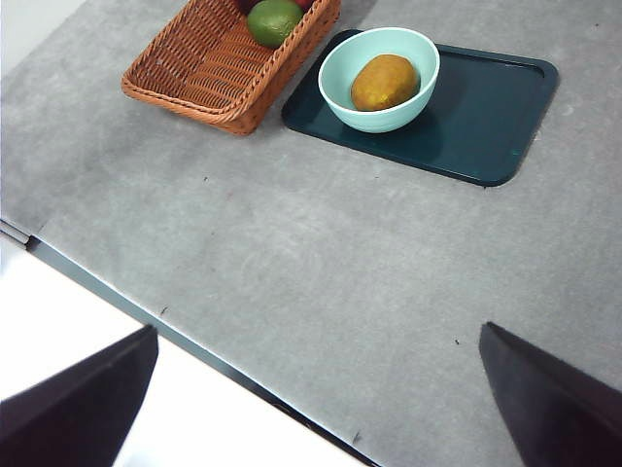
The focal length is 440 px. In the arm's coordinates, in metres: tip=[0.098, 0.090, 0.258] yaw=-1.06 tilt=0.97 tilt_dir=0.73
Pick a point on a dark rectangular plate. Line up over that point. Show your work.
Dark rectangular plate: at (485, 116)
Going straight down, the gripper lands at: (417, 446)
Gap right in the image ≈ 0.100 m
Gap up in the image ≈ 0.298 m
Image right, in the arm's axes = (cos(yaw), sin(yaw)) = (cos(-1.06), sin(-1.06)) = (0.489, -0.872)
Image up, in the arm's axes = (-sin(yaw), cos(yaw)) = (0.872, 0.489)
Move = gap right × image right + gap up × image up = 0.100 × (0.489, -0.872) + 0.298 × (0.872, 0.489) = (0.309, 0.059) m
New position = tip + move = (0.098, 0.090) + (0.309, 0.059) = (0.407, 0.149) m
Distance to move = √(0.309² + 0.059²) = 0.315 m
Lined up already (within 0.02 m)? 0.315 ≥ 0.02, so no
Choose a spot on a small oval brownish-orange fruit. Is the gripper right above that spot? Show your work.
Small oval brownish-orange fruit: at (385, 81)
Going straight down, the gripper lands at: (417, 446)
Gap right in the image ≈ 0.010 m (as if seen from straight overhead; perspective puts the point's pixel left of the landing spot)
Gap up in the image ≈ 0.322 m
Image right, in the arm's axes = (cos(yaw), sin(yaw)) = (cos(-1.06), sin(-1.06)) = (0.489, -0.872)
Image up, in the arm's axes = (-sin(yaw), cos(yaw)) = (0.872, 0.489)
Move = gap right × image right + gap up × image up = 0.010 × (0.489, -0.872) + 0.322 × (0.872, 0.489) = (0.286, 0.149) m
New position = tip + move = (0.098, 0.090) + (0.286, 0.149) = (0.384, 0.239) m
Distance to move = √(0.286² + 0.149²) = 0.322 m
Lined up (within 0.02 m)? 0.322 ≥ 0.02, so no
